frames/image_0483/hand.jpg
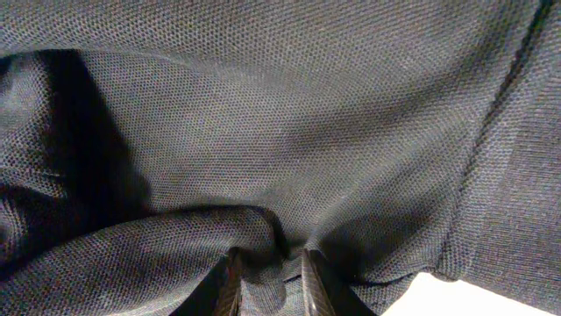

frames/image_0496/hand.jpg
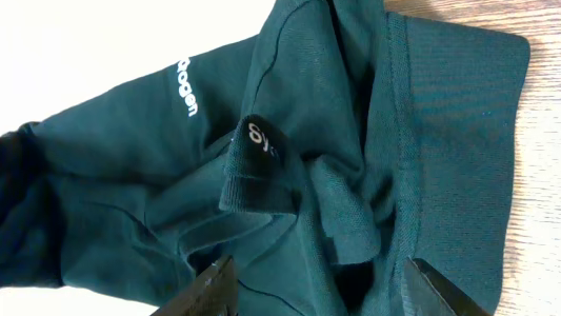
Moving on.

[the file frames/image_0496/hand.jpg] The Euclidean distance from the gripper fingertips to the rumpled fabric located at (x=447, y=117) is 11.6 centimetres.
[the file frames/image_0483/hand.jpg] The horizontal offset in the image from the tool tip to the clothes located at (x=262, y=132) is 0.5 centimetres left.
